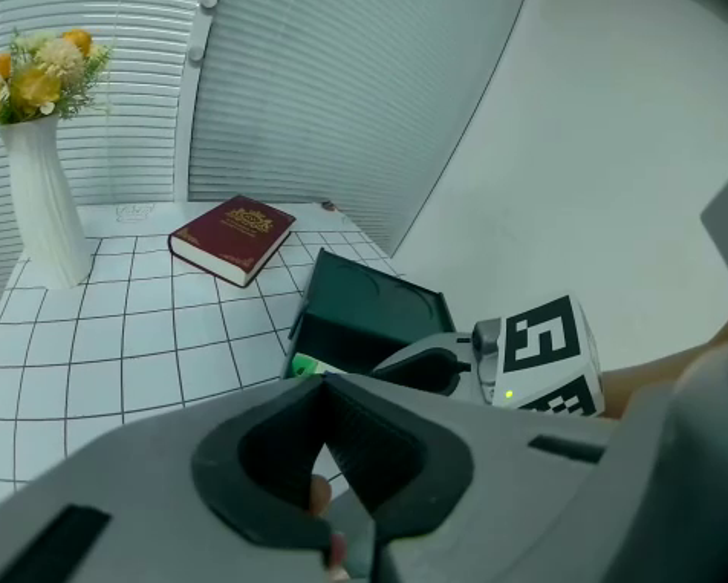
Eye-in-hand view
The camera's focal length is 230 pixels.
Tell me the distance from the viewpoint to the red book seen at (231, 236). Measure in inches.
13.7
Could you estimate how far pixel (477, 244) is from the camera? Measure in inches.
40.4
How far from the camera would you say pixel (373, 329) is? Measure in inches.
12.3
